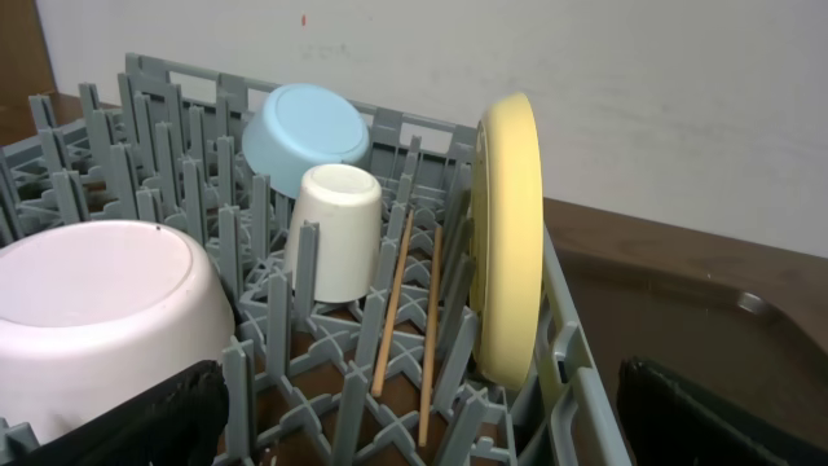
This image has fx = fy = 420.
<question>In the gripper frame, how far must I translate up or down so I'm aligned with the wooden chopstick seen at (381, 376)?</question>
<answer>down 4.9 inches</answer>
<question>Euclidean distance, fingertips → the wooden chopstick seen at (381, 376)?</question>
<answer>7.1 inches</answer>
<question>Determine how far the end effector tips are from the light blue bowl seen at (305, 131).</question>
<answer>12.1 inches</answer>
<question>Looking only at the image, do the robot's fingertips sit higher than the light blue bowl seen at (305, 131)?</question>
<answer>no</answer>
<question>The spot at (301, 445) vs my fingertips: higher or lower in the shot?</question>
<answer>lower</answer>
